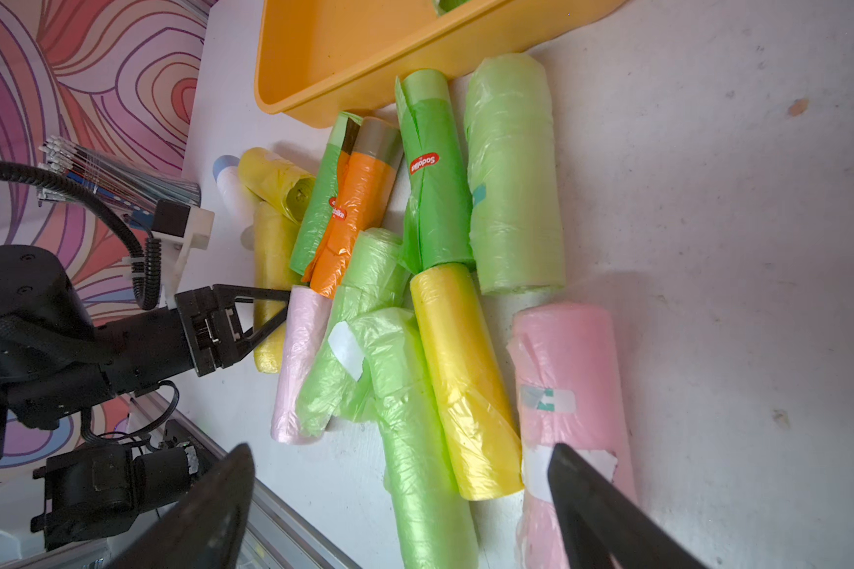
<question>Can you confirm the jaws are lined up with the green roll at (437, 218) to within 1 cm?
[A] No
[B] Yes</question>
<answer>[A] No</answer>
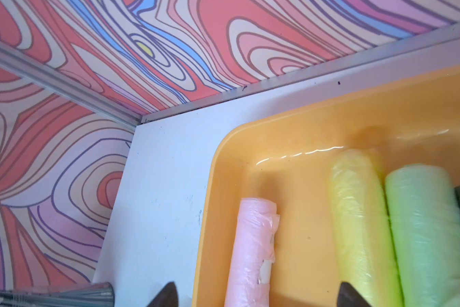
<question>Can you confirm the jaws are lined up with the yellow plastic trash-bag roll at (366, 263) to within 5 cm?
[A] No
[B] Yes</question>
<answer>[A] No</answer>
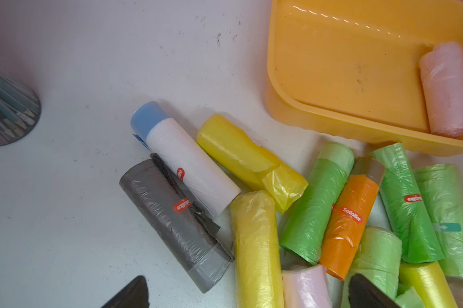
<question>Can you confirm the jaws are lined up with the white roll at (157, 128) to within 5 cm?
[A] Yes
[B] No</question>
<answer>[B] No</answer>
